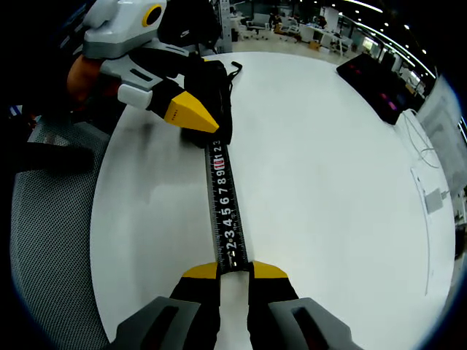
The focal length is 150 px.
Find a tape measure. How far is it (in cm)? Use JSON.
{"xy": [232, 259], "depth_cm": 10.8}
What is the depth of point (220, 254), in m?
0.110
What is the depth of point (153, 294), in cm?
11.3
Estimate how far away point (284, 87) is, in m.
0.224
